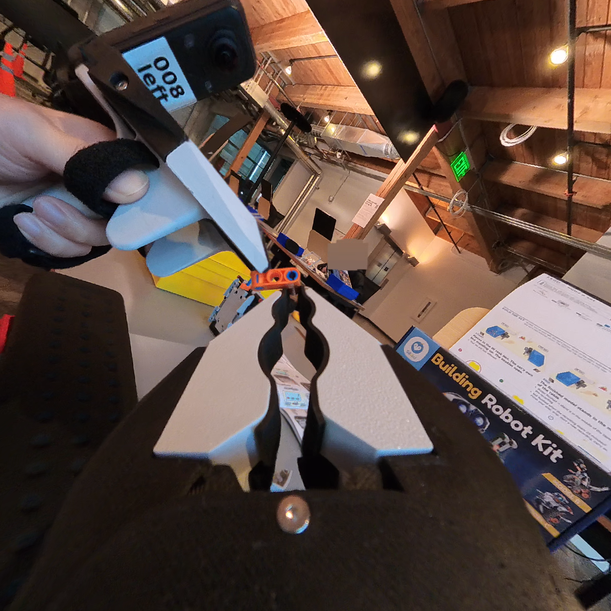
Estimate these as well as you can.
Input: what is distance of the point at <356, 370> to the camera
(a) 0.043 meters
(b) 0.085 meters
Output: b
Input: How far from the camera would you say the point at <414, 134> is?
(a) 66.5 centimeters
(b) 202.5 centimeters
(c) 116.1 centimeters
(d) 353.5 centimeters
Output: d
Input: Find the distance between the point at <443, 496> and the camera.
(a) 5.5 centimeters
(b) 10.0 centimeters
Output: a
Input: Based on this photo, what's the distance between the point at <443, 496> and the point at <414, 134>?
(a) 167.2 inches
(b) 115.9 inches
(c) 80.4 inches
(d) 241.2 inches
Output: a
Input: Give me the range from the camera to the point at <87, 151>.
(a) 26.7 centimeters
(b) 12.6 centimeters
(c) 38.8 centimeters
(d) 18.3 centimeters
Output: b
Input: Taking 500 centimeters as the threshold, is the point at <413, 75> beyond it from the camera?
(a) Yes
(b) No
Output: b
